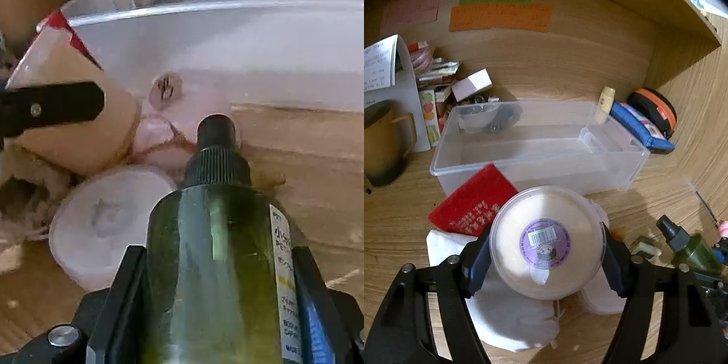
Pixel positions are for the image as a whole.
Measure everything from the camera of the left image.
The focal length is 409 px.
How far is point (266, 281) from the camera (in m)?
0.089
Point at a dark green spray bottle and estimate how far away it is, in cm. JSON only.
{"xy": [215, 248], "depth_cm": 9.3}
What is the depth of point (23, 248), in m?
0.215
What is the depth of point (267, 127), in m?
0.245
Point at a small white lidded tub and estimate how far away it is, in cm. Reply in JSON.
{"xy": [109, 222], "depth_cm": 17.6}
